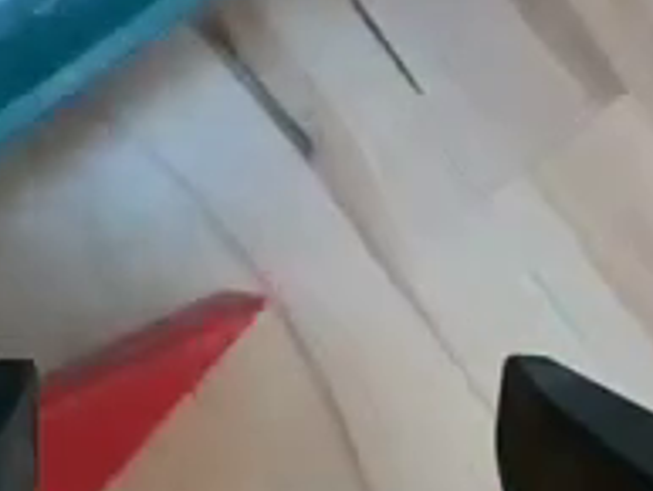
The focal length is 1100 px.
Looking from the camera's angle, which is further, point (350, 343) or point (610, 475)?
point (350, 343)

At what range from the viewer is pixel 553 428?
9.6 cm

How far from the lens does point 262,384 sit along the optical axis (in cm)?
17.2

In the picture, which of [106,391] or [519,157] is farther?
[519,157]

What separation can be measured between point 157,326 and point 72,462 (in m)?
0.041

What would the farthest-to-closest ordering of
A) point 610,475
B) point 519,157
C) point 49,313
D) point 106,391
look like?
point 519,157, point 49,313, point 106,391, point 610,475

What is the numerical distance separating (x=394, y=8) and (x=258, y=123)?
0.030 metres

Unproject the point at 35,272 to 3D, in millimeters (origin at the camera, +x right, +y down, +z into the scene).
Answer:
(-44, 4, 163)

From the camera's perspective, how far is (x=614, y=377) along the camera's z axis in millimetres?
189

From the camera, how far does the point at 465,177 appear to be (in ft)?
0.601

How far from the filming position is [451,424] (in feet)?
0.593

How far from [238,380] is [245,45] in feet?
0.172

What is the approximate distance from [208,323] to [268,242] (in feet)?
0.087

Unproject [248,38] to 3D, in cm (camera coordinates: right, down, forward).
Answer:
(-1.3, -3.3, 17.4)

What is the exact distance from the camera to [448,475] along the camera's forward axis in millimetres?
180

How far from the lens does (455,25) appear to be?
0.603 ft

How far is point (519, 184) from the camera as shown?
0.609ft

